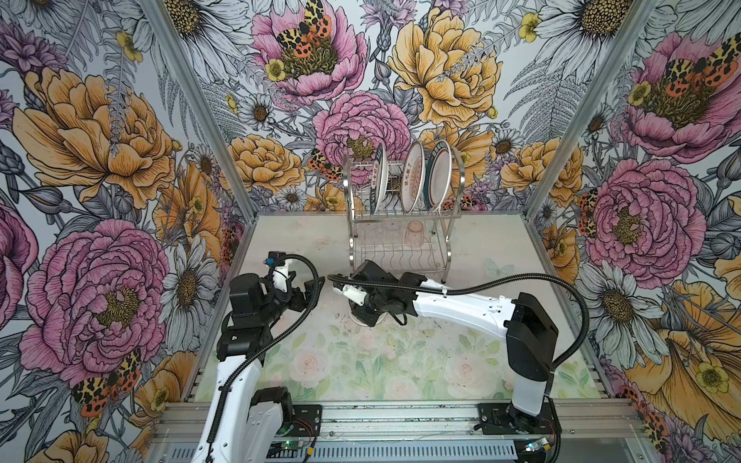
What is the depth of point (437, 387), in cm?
81.1
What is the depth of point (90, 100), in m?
0.577
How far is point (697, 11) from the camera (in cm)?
62.6
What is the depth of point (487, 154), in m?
1.079
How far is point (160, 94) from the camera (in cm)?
77.0
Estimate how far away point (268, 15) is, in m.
0.767
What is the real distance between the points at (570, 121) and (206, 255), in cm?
129.2
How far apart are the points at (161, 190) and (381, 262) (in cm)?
66.9
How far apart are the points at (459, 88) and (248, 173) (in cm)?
81.5
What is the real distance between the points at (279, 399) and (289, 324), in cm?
29.2
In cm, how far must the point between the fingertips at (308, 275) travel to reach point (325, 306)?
23.1
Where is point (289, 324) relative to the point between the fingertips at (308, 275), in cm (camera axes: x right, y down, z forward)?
-9.5, 17.1, 14.7
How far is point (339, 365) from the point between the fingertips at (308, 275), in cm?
28.6
